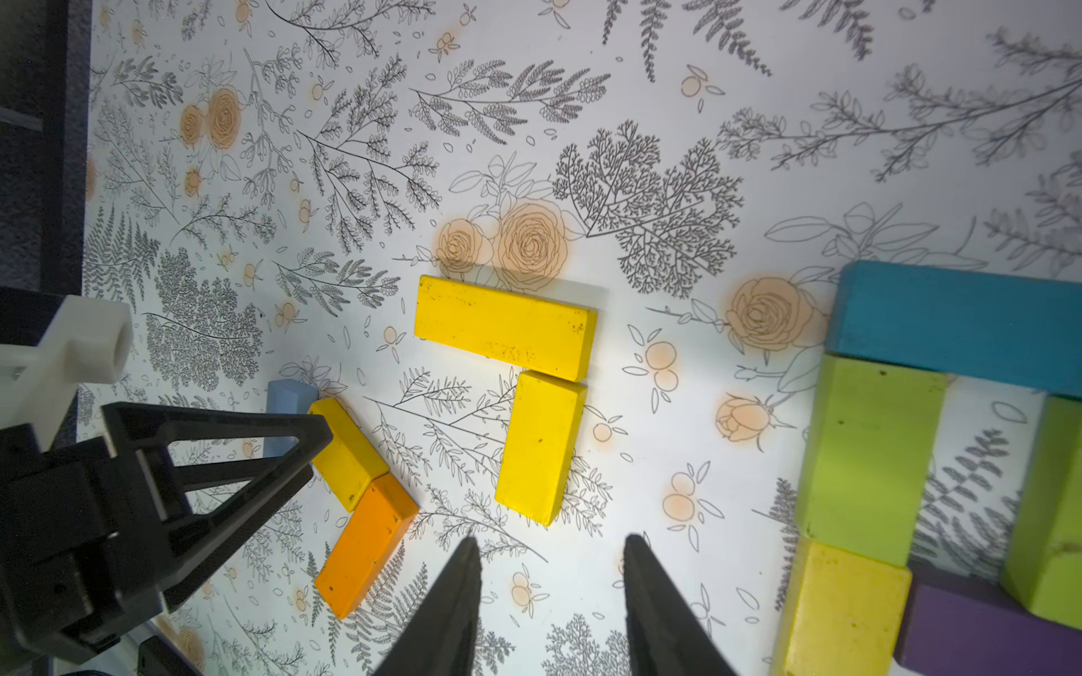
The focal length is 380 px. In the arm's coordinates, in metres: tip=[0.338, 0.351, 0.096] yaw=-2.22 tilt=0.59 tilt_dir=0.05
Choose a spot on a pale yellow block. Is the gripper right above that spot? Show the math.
Pale yellow block: pixel (847, 592)
Spot straight below the gripper: (620, 457)
Offset right in the picture: about 0.081 m
Offset up in the picture: about -0.029 m
Picture right, in the arm's axes = (cos(yaw), sin(yaw)) = (cos(-2.22), sin(-2.22)) = (-0.605, -0.797)
Picture up, in the arm's axes = (-sin(yaw), cos(yaw)) = (0.797, -0.605)
Move = offset right * picture right + offset up * picture up = 0.081 * (-0.605, -0.797) + (-0.029) * (0.797, -0.605) = (-0.072, -0.047) m
Goal = tip + move = (0.338, 0.351) + (-0.072, -0.047) = (0.266, 0.304) m
Distance to move = sqrt((-0.072)^2 + (-0.047)^2) = 0.086 m
Lined up (within 0.02 m)? 0.086 >= 0.02, so no
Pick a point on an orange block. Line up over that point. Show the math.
Orange block: pixel (385, 512)
Spot straight below the gripper: (620, 457)
Offset right in the picture: about -0.126 m
Offset up in the picture: about -0.041 m
Picture right, in the arm's axes = (cos(yaw), sin(yaw)) = (cos(-2.22), sin(-2.22)) = (-0.605, -0.797)
Picture up, in the arm's axes = (-sin(yaw), cos(yaw)) = (0.797, -0.605)
Move = offset right * picture right + offset up * picture up = -0.126 * (-0.605, -0.797) + (-0.041) * (0.797, -0.605) = (0.044, 0.125) m
Goal = tip + move = (0.338, 0.351) + (0.044, 0.125) = (0.382, 0.476) m
Distance to move = sqrt(0.044^2 + 0.125^2) = 0.133 m
Lined up to begin with (within 0.02 m)? 0.133 >= 0.02, so no
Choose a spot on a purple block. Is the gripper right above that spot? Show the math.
Purple block: pixel (967, 632)
Spot straight below the gripper: (620, 457)
Offset right in the picture: about 0.111 m
Offset up in the picture: about -0.032 m
Picture right, in the arm's axes = (cos(yaw), sin(yaw)) = (cos(-2.22), sin(-2.22)) = (-0.605, -0.797)
Picture up, in the arm's axes = (-sin(yaw), cos(yaw)) = (0.797, -0.605)
Move = offset right * picture right + offset up * picture up = 0.111 * (-0.605, -0.797) + (-0.032) * (0.797, -0.605) = (-0.093, -0.069) m
Goal = tip + move = (0.338, 0.351) + (-0.093, -0.069) = (0.245, 0.282) m
Distance to move = sqrt((-0.093)^2 + (-0.069)^2) = 0.116 m
Lined up (within 0.02 m)? 0.116 >= 0.02, so no
